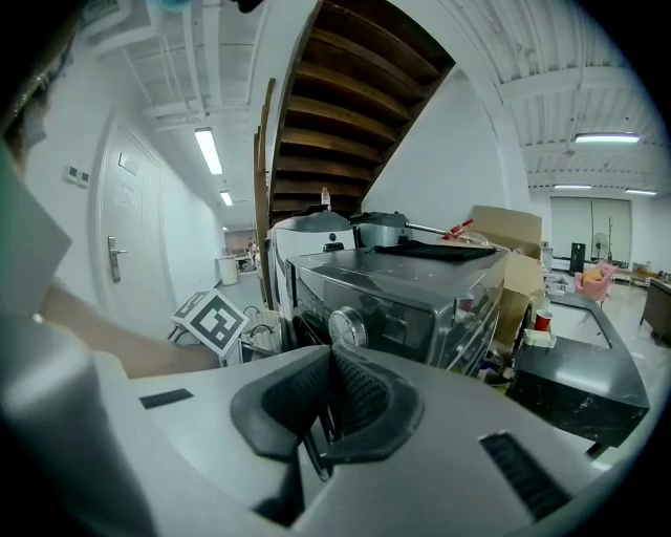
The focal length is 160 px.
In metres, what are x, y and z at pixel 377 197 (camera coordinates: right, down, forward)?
(0.561, -0.854, 1.861)

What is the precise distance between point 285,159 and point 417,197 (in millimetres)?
1345

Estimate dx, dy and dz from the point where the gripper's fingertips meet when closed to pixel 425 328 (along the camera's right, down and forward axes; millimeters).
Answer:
(85, 1, 12)

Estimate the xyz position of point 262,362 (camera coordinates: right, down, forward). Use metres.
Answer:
(-0.039, 0.053, 0.075)

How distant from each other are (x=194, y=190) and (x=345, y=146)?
3.174m

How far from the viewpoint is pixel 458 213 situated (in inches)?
45.04

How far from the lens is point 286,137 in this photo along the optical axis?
1.075 m

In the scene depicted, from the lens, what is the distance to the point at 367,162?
63.61 inches

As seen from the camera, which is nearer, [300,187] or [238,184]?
[300,187]

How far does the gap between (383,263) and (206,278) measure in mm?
3753

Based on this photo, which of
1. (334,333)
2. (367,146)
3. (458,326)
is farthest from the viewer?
(367,146)

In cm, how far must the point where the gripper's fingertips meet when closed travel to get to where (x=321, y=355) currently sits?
1.7

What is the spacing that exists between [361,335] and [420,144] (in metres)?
1.850

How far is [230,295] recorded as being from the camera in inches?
111.17

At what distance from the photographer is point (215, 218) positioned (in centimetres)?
354.3

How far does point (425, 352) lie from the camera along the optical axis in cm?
11.8

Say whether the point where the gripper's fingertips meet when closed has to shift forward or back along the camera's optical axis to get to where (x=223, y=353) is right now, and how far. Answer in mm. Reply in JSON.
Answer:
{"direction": "forward", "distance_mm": 46}

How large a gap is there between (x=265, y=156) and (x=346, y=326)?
215.8 cm

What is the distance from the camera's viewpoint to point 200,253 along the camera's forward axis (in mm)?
2710

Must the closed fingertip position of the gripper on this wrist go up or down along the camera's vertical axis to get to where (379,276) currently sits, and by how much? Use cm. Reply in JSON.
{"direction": "up", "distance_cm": 3.7}

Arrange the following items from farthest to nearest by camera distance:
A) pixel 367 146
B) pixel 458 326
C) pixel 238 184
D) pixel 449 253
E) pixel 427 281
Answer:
pixel 238 184
pixel 367 146
pixel 449 253
pixel 427 281
pixel 458 326

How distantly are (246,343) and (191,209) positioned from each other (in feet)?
11.680

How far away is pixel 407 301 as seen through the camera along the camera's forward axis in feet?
0.444

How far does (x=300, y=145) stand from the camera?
1170mm

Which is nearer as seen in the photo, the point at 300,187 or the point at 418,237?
the point at 418,237

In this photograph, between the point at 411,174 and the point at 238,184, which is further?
the point at 238,184

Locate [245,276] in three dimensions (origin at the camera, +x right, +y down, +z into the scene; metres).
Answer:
(-2.474, 0.305, 4.151)
